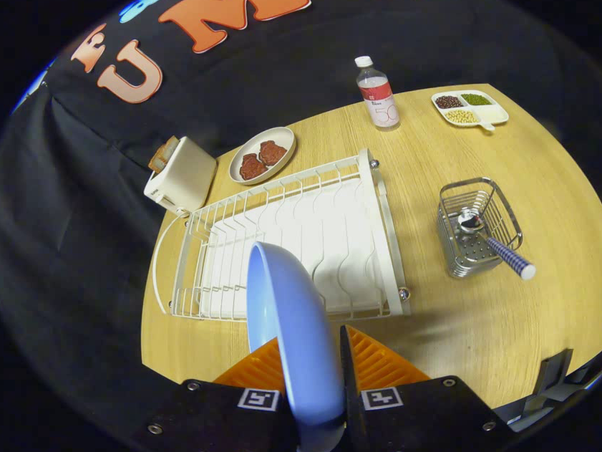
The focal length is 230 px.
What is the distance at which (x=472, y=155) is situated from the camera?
0.994 feet

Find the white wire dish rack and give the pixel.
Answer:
[284,243]

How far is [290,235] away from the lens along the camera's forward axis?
39.7 cm

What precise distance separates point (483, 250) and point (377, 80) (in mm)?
350

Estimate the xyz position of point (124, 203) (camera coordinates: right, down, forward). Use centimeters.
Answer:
(-72.1, -11.1, 75.5)

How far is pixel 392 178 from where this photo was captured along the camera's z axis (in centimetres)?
36.7

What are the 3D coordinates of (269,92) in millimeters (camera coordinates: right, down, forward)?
(-95, -425, 548)

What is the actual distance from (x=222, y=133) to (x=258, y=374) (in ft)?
2.601

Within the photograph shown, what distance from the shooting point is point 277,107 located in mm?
601

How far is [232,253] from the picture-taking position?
443 mm

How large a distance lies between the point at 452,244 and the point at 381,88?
12.62 inches

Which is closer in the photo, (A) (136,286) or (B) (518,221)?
(B) (518,221)

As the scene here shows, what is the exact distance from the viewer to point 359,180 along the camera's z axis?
385mm

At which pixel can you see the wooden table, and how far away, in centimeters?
[499,324], 18.2 centimeters

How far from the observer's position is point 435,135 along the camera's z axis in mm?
361

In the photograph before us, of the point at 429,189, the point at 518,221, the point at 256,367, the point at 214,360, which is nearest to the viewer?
the point at 256,367

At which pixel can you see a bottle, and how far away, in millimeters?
[377, 94], 336 millimeters

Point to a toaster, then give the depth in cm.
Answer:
[182,175], 50.9 cm

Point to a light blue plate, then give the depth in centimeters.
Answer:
(290,324), 9.2 centimeters

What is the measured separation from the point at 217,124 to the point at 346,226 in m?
0.598

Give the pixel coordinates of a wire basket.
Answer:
(479, 227)

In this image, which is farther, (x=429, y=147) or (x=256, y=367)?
(x=429, y=147)

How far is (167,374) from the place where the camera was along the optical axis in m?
0.393
